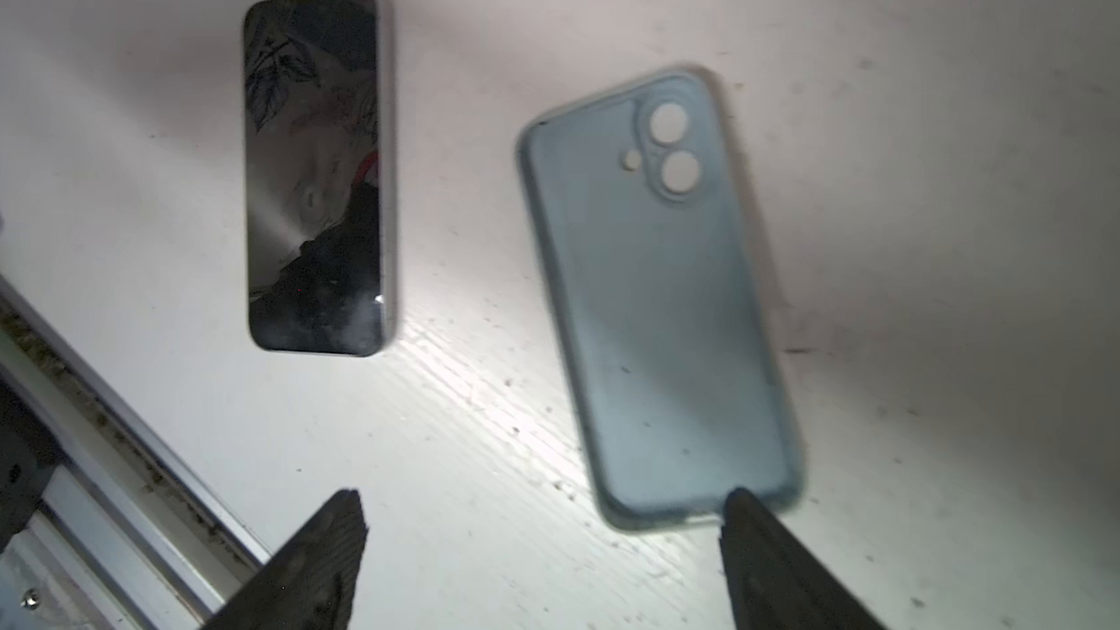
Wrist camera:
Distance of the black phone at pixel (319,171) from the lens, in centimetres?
~19.9 cm
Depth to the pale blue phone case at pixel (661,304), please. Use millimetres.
~170 mm
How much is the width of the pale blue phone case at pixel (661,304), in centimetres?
~7.7 cm
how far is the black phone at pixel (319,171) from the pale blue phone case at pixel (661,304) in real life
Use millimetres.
~155 mm
